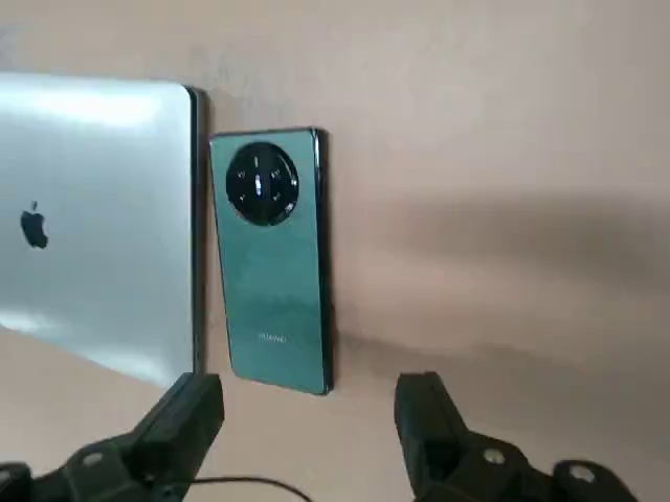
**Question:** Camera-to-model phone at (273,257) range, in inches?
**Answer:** 9.5

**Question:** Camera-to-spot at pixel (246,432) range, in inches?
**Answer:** 11.5

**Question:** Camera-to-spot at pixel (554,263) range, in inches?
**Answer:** 7.7

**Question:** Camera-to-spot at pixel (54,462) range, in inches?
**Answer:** 15.4

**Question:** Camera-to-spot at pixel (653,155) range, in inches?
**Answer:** 6.8

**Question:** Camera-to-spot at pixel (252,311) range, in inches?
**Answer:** 10.0

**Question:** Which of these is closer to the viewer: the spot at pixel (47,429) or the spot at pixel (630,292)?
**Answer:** spot at pixel (630,292)

